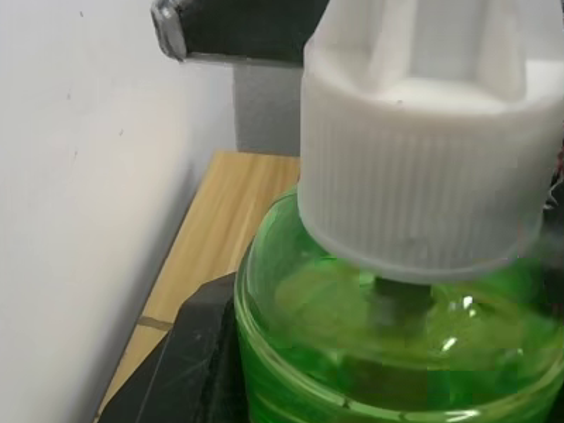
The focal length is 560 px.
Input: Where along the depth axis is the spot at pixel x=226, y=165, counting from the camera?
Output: around 55.2 cm
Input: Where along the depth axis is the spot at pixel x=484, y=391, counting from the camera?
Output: around 5.9 cm
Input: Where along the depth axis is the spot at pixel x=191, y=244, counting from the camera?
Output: around 46.2 cm
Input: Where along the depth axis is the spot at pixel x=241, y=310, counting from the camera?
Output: around 6.8 cm
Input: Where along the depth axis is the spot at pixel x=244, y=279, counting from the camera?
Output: around 7.0 cm
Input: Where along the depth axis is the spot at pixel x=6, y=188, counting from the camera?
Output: around 27.0 cm
